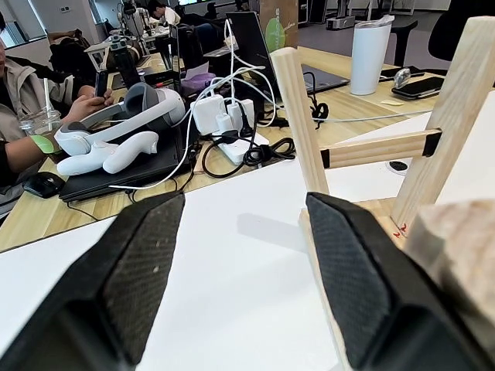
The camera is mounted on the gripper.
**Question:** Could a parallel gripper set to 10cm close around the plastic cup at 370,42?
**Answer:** Yes.

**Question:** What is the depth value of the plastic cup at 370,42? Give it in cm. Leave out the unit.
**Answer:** 60.0

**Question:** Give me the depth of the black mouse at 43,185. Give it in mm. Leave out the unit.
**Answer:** 522

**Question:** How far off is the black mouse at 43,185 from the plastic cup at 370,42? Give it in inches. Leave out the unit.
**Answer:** 33.6

